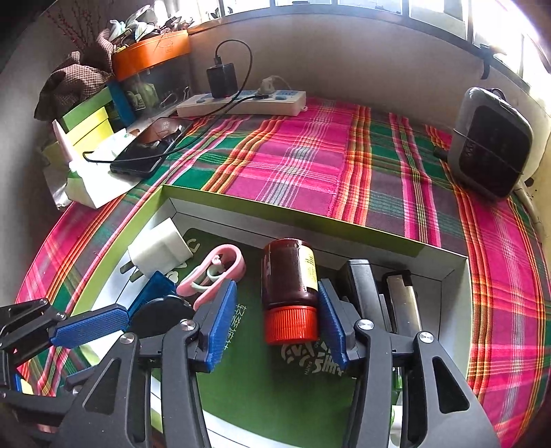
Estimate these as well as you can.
| pixel column 232, row 396 or pixel column 237, row 325 farther away | Pixel column 237, row 325 |
| depth at pixel column 158, row 103 | 42 centimeters |
| lens-to-pixel column 334, row 401 distance | 9 centimeters |
| pixel column 286, row 413 to pixel column 334, row 401 straight line | 3 centimeters |
| farther from camera (pixel column 286, row 413 vs pixel column 432, row 184) | Pixel column 432, row 184 |
